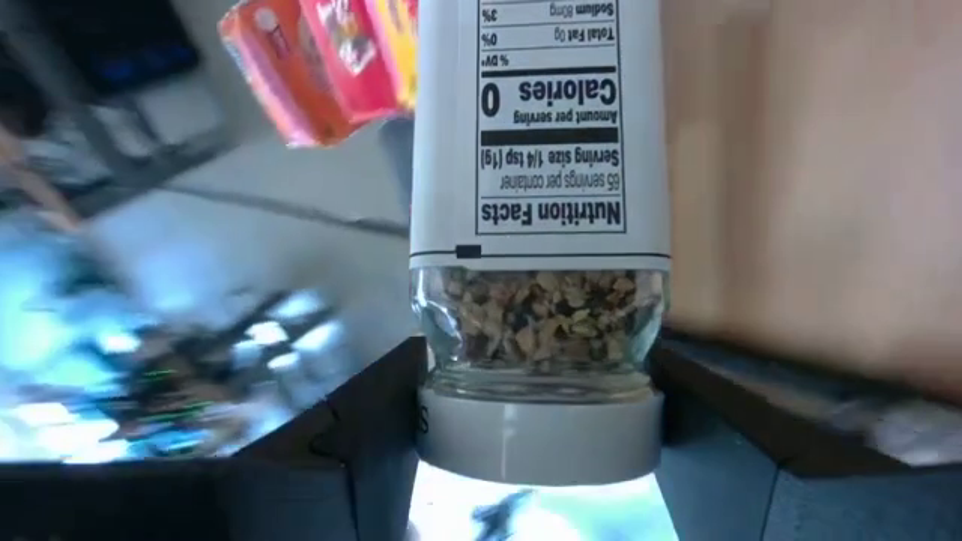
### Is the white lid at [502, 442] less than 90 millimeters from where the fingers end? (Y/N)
Y

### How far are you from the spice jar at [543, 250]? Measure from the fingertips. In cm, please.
The spice jar at [543, 250] is located 4.4 centimeters from the end effector's fingertips.

